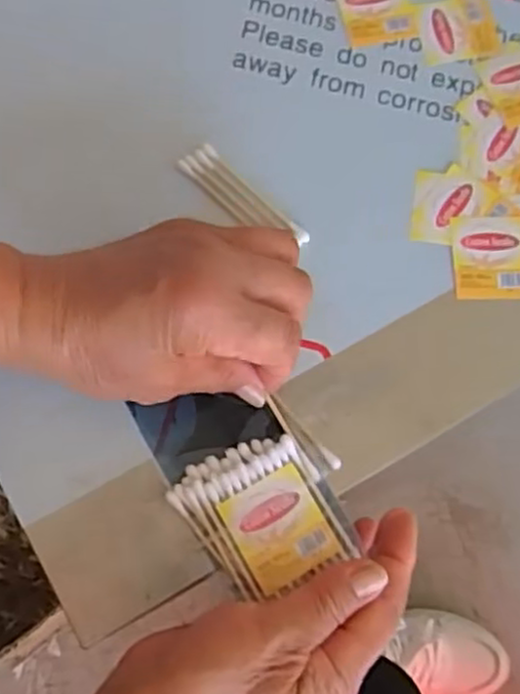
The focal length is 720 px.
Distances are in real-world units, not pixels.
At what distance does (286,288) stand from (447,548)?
56.7cm

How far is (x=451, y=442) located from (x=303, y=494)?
0.534 meters

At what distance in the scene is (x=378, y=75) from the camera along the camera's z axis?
1.281 feet

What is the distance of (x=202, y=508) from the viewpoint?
31.4 centimetres

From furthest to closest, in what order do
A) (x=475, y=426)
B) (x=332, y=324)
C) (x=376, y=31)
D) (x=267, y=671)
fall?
(x=475, y=426) > (x=376, y=31) > (x=332, y=324) > (x=267, y=671)

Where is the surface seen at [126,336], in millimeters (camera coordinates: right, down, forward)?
(-50, -4, 268)

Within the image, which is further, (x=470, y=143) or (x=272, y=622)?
(x=470, y=143)

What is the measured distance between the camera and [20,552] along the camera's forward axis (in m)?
0.679

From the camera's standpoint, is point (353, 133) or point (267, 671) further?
point (353, 133)

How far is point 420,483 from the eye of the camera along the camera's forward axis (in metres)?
0.797

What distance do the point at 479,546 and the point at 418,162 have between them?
1.747 feet

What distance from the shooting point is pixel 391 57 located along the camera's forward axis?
1.291 ft

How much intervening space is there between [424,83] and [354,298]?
0.423 feet

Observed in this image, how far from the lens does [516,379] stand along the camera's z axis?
350 millimetres

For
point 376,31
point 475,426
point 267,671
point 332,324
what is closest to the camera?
point 267,671

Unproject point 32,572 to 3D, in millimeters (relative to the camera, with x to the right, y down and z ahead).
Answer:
(-218, 217, 683)

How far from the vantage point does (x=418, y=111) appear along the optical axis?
0.387 m

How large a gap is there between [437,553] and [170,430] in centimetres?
52.5

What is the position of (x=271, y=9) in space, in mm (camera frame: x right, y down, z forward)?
(6, -184, 396)

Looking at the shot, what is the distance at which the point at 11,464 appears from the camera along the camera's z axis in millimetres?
322

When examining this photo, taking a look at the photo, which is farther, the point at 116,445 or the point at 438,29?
the point at 438,29

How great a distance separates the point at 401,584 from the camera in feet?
1.018

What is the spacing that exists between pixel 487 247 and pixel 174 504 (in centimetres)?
19.9
